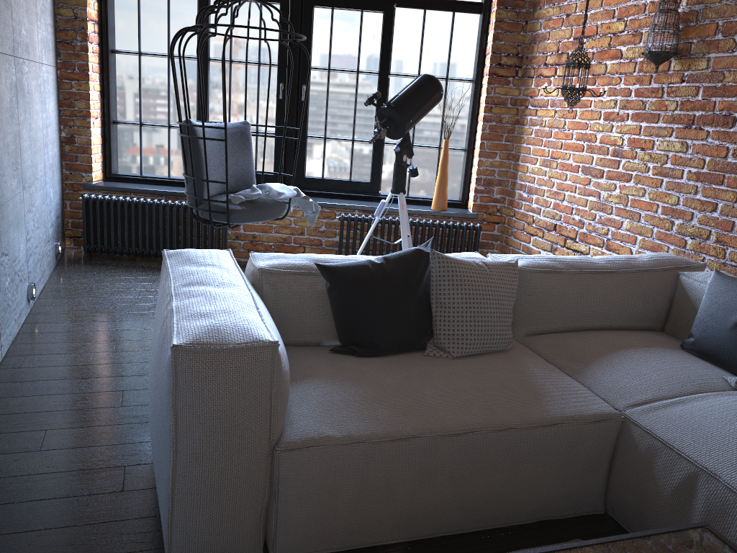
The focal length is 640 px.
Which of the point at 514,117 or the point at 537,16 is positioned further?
the point at 514,117

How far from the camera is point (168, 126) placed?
4993 millimetres

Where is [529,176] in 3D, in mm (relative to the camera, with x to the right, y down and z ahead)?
(1149, -741, 4557)

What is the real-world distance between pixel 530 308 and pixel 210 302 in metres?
1.39

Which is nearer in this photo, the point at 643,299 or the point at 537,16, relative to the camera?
the point at 643,299

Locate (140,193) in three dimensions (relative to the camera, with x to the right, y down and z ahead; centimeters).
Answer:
(-171, -66, 480)

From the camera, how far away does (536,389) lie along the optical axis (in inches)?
82.0

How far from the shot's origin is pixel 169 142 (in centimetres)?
503

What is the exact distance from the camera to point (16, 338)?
10.4ft

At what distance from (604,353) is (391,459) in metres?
1.06

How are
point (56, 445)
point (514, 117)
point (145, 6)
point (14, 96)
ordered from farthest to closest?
point (145, 6) > point (514, 117) > point (14, 96) > point (56, 445)

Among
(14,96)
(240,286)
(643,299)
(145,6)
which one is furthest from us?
(145,6)

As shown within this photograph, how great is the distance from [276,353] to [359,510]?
524 mm

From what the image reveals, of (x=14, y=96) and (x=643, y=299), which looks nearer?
(x=643, y=299)

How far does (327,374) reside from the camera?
205 centimetres

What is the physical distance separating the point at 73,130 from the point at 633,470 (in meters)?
4.43

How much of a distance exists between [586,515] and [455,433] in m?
0.62

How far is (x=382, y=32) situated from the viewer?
189 inches

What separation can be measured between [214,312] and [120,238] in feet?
10.8

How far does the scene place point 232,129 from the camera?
3.58 meters

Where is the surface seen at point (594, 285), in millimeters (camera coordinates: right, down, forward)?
(957, 21, 2707)

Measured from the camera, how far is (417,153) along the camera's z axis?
41874 millimetres

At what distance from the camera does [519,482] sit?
1.92 m
